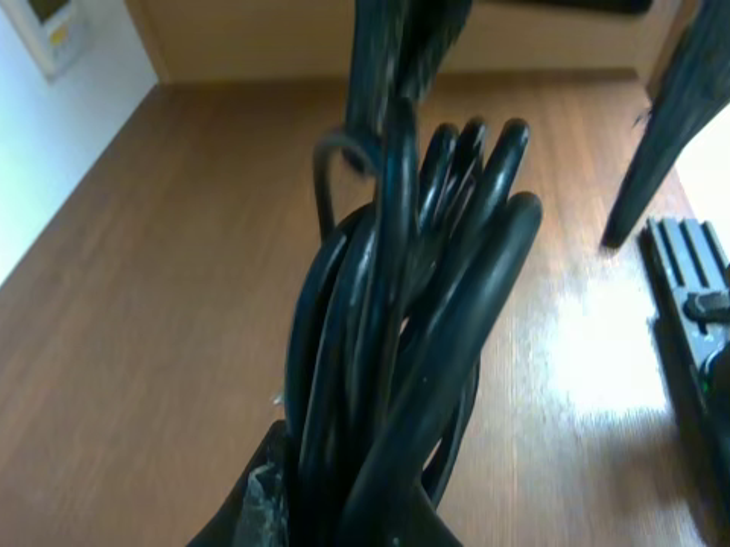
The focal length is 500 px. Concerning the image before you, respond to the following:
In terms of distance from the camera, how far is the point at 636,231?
55.4 centimetres

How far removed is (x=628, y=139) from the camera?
2.157 ft

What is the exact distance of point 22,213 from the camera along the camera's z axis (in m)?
0.614

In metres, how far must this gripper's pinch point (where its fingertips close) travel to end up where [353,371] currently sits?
0.024

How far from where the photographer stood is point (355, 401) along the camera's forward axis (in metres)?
0.078

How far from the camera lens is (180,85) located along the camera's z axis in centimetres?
87.5

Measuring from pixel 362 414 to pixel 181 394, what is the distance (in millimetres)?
439

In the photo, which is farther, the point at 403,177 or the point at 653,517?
the point at 653,517

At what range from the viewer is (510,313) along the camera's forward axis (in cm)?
49.8

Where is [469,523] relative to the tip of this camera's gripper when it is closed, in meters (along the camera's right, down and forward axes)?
(0.085, 0.156, 0.282)

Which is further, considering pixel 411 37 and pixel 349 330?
pixel 411 37

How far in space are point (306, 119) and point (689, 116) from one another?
715 mm

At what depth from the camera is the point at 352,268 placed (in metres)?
0.086

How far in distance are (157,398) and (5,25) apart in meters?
0.504

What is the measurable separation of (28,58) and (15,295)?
0.309m

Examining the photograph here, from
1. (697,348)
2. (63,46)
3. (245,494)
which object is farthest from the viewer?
(63,46)

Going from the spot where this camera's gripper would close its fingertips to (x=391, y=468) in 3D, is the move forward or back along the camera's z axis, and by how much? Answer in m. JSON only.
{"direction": "back", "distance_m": 0.026}

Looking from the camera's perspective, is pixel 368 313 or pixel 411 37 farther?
pixel 411 37

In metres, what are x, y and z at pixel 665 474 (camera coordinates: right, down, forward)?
(0.232, 0.156, 0.390)

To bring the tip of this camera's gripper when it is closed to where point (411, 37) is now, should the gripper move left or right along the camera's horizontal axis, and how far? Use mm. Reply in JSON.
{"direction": "right", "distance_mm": 19}

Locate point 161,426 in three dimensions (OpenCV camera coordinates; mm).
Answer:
(-189, 142, 447)

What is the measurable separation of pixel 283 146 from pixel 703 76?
0.668 metres

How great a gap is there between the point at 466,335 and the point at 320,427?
0.027m

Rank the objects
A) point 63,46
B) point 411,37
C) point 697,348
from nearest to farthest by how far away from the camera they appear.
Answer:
point 411,37, point 697,348, point 63,46

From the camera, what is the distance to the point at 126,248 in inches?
24.01

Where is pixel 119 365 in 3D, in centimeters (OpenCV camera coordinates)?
(-25.4, 9.5, 49.5)

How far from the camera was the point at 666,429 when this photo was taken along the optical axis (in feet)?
1.353
